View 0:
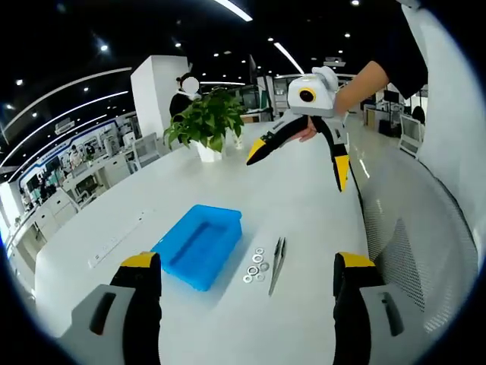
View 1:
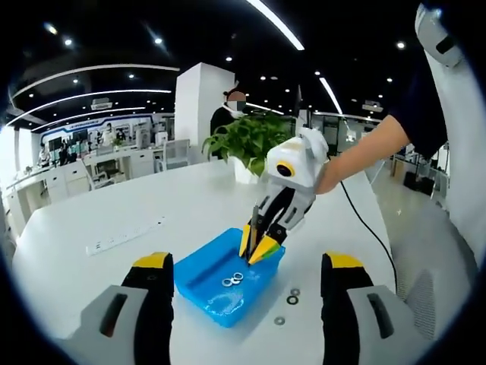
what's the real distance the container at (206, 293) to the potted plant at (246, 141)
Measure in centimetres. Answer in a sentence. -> That's roughly 56.1 cm.
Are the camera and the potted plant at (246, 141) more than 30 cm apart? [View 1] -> yes
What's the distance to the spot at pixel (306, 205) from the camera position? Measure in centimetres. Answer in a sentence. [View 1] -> It's roughly 21.3 cm from the lens.
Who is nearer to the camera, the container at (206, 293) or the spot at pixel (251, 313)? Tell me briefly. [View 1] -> The spot at pixel (251, 313), I think.
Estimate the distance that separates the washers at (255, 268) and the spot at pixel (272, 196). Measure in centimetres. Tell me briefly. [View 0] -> Just about 22.2 cm.
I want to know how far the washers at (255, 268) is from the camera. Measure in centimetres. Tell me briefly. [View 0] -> 24.4 cm, roughly.
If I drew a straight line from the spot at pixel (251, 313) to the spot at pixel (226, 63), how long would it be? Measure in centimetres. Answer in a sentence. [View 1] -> I'd say 418.3 cm.
